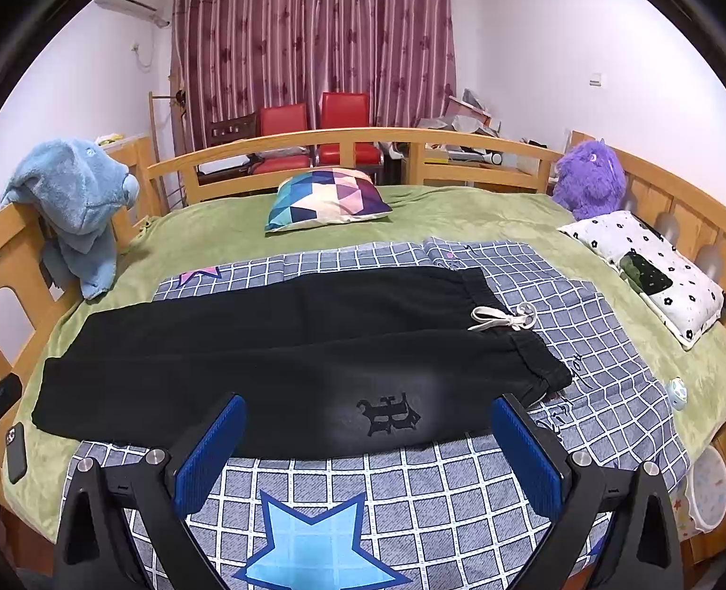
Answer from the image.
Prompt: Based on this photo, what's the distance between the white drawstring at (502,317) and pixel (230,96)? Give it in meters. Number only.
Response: 2.469

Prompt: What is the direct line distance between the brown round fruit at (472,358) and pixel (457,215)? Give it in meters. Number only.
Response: Brown round fruit not visible

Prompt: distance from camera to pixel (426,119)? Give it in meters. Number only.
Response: 2.090

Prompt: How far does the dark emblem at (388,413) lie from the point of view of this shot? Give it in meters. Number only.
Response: 0.321

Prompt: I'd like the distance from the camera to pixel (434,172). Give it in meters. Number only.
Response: 1.096

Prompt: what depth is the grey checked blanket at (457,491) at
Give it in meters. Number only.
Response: 0.252

